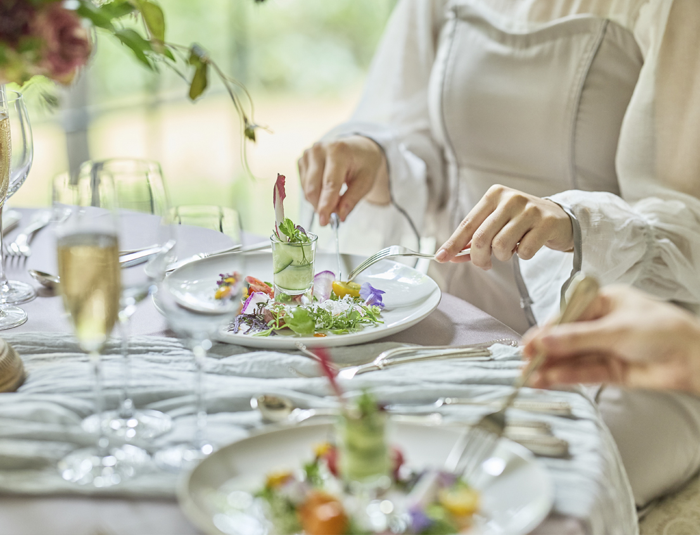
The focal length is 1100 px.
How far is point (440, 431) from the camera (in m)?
0.83
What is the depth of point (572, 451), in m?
0.84
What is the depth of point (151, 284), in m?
0.83
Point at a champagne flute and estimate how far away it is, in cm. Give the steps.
Pixel: (94, 330)
Edges: (101, 189), (102, 485)
Apparent span = sqrt((102 - 101)**2 + (485 - 189)**2) = 296 px
Physical span ~ 21.7 cm
Distance = focal length * physical span / apparent span = 1100 * 21.7 / 296 = 80.6 cm
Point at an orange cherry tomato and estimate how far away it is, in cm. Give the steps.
Pixel: (322, 515)
Edges: (302, 504), (346, 527)
Apparent span = sqrt((346 - 302)**2 + (527 - 504)**2) = 50 px
Physical span ~ 3.3 cm
Distance = focal length * physical span / apparent span = 1100 * 3.3 / 50 = 72.6 cm
